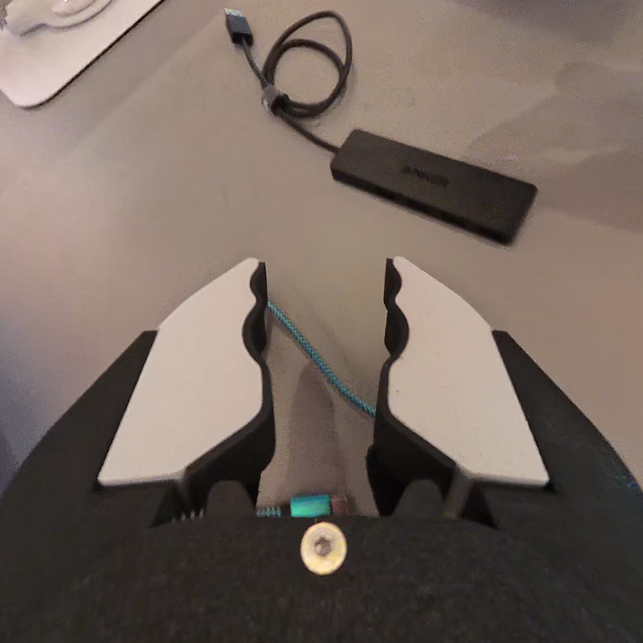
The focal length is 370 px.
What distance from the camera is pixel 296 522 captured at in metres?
0.054

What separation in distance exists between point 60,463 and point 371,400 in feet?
0.437

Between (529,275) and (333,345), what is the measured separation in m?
0.102

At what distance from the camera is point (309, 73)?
0.245m

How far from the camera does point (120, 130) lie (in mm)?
274

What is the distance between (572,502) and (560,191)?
0.583 feet

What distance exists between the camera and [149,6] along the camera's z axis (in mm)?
304

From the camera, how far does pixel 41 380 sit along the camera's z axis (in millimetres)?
228

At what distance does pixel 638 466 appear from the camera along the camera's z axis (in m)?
0.149

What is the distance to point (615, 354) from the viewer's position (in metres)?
0.160

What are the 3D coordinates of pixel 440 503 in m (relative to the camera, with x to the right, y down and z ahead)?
(0.018, 0.027, 0.059)

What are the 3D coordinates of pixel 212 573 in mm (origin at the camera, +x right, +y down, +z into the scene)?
(-13, 31, 50)

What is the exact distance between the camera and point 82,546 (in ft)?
0.185

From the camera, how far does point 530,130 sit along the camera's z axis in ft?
0.642

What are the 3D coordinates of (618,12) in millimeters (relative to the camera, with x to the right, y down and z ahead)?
(177, -185, 201)
